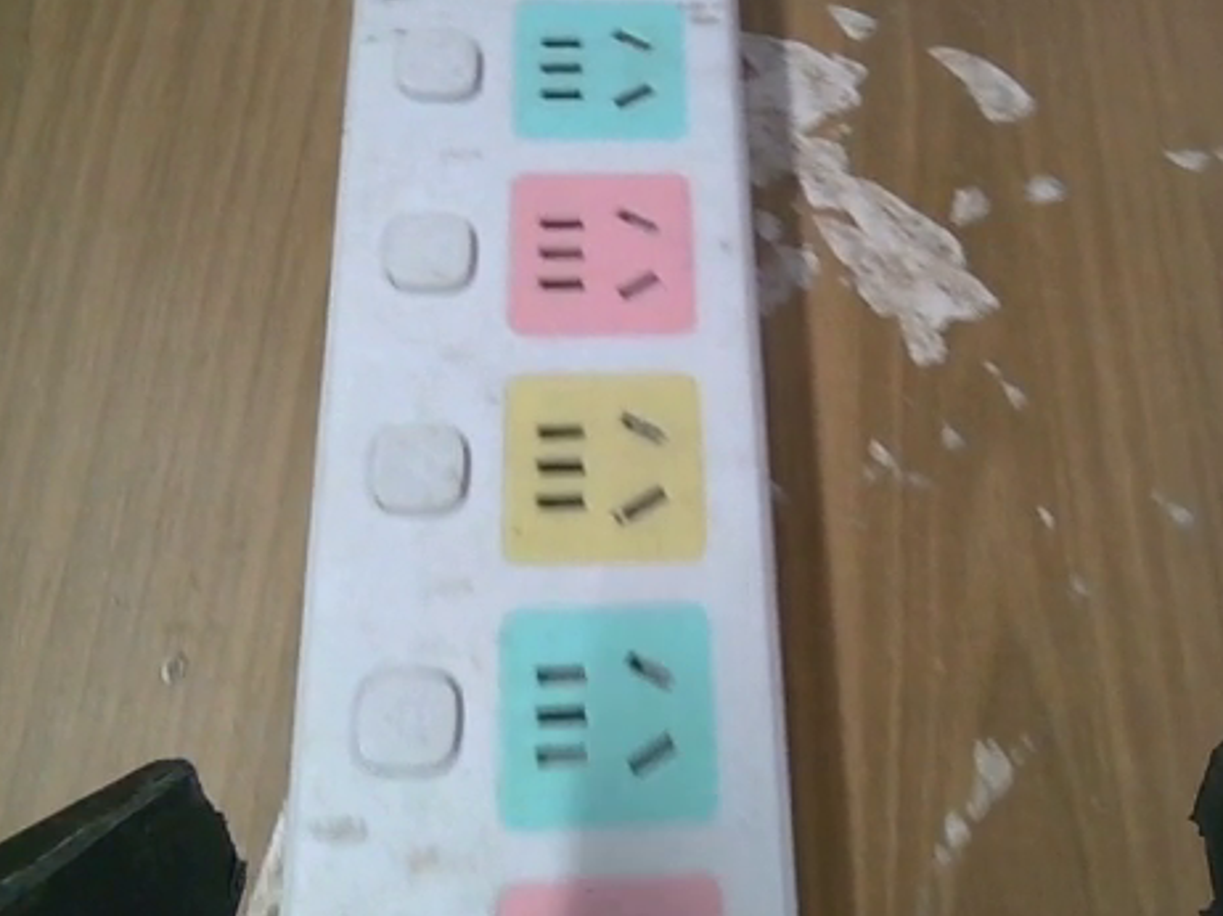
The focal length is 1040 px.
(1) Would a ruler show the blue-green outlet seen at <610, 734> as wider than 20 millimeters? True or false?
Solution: True.
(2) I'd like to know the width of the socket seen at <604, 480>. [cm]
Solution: 3.3 centimeters.
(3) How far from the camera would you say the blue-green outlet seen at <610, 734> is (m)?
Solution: 0.164 meters.
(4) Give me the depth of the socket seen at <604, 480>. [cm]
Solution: 17.8 centimeters.
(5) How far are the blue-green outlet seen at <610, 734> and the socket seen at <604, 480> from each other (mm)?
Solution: 42 millimeters.
